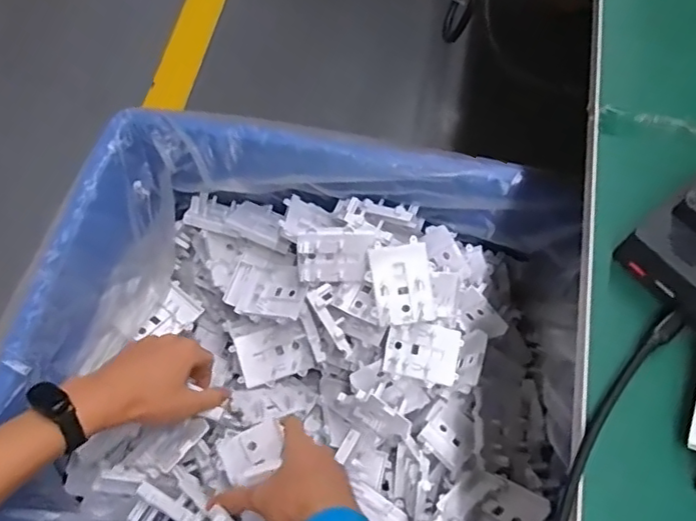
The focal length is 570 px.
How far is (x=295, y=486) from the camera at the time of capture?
0.45 meters

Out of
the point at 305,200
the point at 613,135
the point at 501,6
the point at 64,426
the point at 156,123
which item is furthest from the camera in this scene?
the point at 501,6

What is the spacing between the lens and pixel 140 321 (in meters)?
0.61

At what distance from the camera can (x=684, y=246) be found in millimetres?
305

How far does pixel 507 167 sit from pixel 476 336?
0.591 ft

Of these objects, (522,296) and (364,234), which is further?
(522,296)

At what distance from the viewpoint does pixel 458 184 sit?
1.807ft

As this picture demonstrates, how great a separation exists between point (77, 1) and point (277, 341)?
1.09 m

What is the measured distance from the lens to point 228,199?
719 mm

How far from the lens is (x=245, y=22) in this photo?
134.7cm

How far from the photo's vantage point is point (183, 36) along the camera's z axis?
1311 millimetres

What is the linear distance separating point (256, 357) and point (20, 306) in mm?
243

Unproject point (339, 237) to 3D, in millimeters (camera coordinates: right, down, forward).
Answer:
(-9, -23, 582)

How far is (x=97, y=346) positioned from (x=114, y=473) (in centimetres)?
13.6

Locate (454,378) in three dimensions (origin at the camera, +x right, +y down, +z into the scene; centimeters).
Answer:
(11.1, 12.4, 60.4)

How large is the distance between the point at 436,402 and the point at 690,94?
39.1cm

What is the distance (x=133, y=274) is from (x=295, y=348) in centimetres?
19.5

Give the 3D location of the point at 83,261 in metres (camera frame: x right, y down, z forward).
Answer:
(-0.260, 0.001, 0.560)

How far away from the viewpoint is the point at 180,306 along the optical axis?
0.66 metres

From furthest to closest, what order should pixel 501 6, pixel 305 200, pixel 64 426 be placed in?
pixel 501 6 → pixel 305 200 → pixel 64 426

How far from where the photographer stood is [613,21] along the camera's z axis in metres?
0.40

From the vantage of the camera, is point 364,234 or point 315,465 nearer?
point 315,465

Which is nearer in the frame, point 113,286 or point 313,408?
point 113,286
